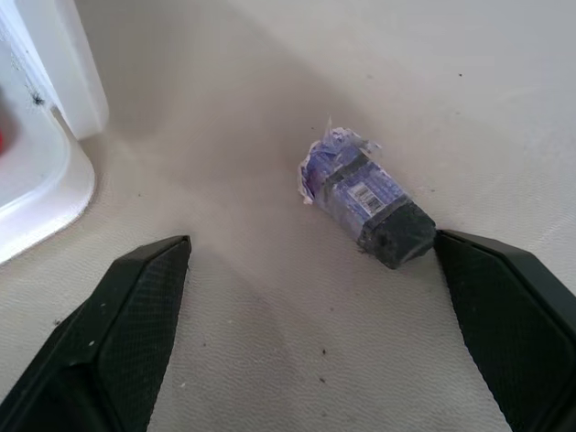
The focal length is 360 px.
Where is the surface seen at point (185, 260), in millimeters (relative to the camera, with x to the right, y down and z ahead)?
(-28, 12, 99)

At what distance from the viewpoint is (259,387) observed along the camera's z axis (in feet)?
0.283

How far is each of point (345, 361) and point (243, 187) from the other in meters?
0.059

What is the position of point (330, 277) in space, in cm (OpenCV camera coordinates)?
(1.2, 1.7, 10.0)

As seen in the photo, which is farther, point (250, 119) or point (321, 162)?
point (250, 119)

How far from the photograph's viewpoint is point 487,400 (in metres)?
0.083

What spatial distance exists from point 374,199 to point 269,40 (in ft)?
0.310

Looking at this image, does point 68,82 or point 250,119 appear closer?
point 68,82

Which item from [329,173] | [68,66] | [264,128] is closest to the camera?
[68,66]

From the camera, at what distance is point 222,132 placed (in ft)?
0.410

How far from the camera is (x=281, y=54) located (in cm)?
14.6

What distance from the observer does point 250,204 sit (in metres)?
0.112

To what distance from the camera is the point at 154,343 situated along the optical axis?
7.3 centimetres

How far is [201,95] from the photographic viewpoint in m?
0.134

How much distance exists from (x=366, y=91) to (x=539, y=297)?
0.094 m

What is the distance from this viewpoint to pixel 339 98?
132 mm

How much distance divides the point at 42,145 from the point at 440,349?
137 millimetres

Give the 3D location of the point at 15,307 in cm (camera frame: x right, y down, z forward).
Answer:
(-7.5, 2.5, 9.7)

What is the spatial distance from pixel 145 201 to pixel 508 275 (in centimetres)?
9.9

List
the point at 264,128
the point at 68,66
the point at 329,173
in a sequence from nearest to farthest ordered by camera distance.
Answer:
the point at 68,66
the point at 329,173
the point at 264,128

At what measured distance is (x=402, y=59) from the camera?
143 mm

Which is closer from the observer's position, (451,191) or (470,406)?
(470,406)
